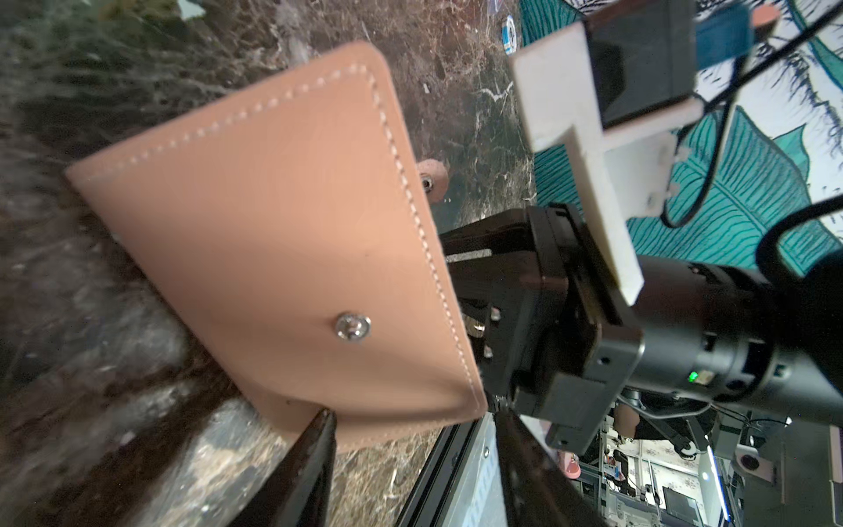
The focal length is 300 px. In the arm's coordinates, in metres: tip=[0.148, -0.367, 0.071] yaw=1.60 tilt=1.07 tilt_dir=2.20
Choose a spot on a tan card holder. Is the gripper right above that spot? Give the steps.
Tan card holder: at (261, 203)
Going straight down, the gripper lands at: (391, 419)
Offset right in the picture ≈ -0.045 m
Offset up in the picture ≈ 0.059 m
Picture right, in the arm's axes = (cos(yaw), sin(yaw)) = (cos(1.60), sin(1.60)) = (-0.029, 1.000)
Picture up, in the arm's axes = (-sin(yaw), cos(yaw)) = (-1.000, -0.029)
Move = offset right * picture right + offset up * picture up = -0.045 * (-0.029, 1.000) + 0.059 * (-1.000, -0.029) = (-0.058, -0.047) m
New position = tip + move = (0.148, -0.367) + (-0.058, -0.047) = (0.090, -0.414) m
Length of the move = sqrt((-0.058)^2 + (-0.047)^2) = 0.075 m
Lined up (within 0.02 m)? 0.075 >= 0.02, so no
